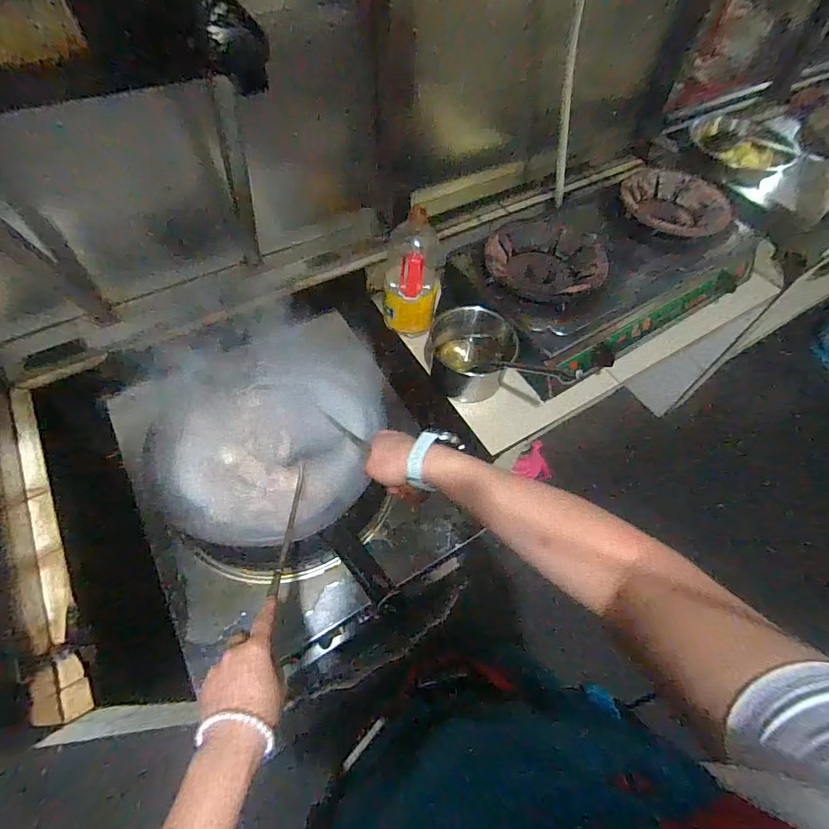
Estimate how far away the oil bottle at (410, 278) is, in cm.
90.4
